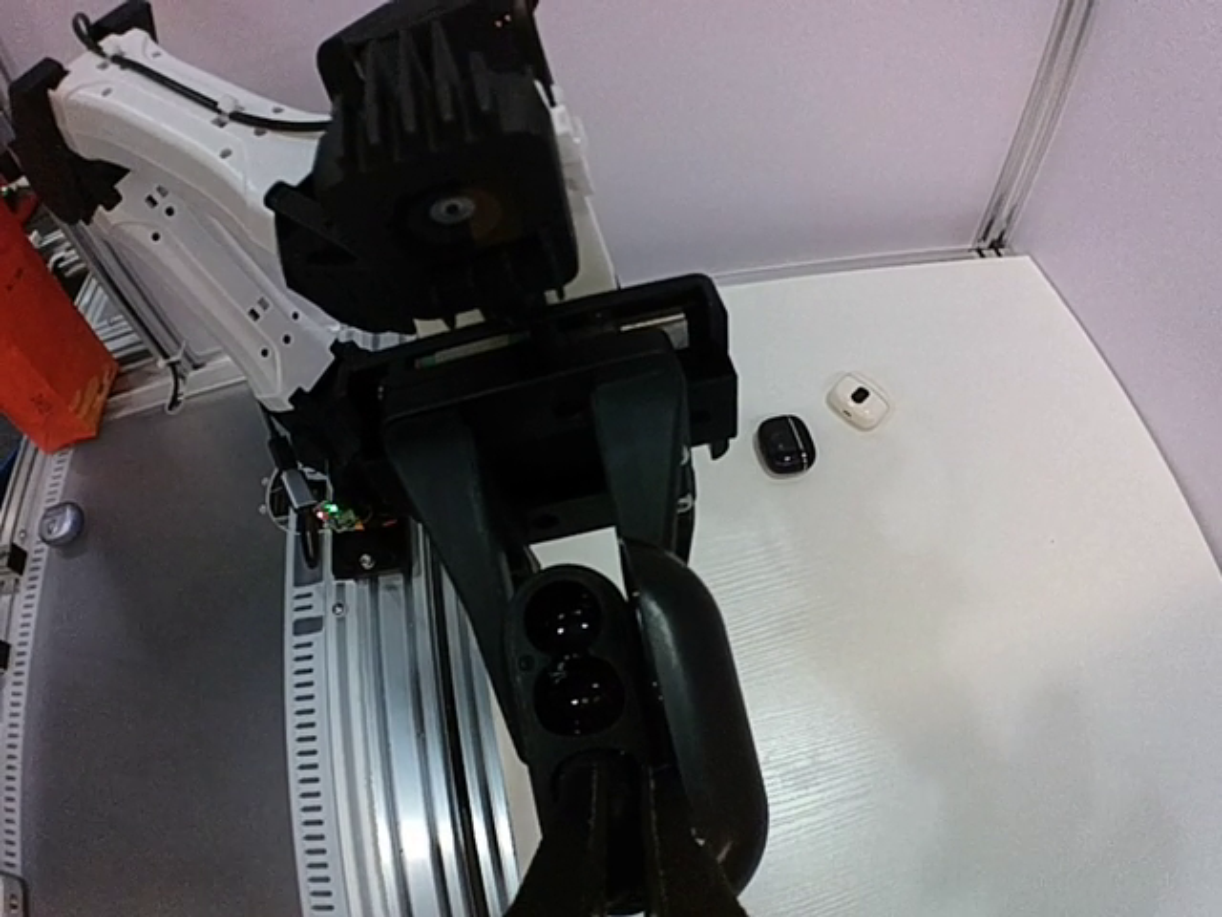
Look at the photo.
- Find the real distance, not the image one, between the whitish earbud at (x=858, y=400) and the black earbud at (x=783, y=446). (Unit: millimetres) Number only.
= 93
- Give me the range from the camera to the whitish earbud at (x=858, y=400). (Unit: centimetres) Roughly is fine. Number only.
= 56
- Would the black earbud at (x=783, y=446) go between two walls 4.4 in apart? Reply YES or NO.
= YES
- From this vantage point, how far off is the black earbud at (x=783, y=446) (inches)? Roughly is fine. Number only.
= 21
